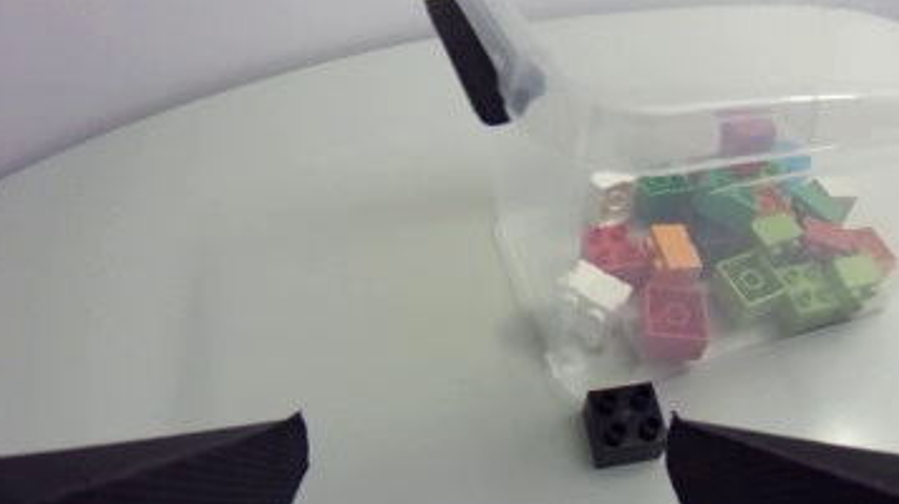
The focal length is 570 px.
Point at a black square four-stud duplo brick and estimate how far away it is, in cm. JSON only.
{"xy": [623, 417], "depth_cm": 24.3}
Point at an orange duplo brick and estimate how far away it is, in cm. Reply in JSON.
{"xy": [673, 255], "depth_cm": 18.6}
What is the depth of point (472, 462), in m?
0.252
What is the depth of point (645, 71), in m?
0.307
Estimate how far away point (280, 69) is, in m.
0.505
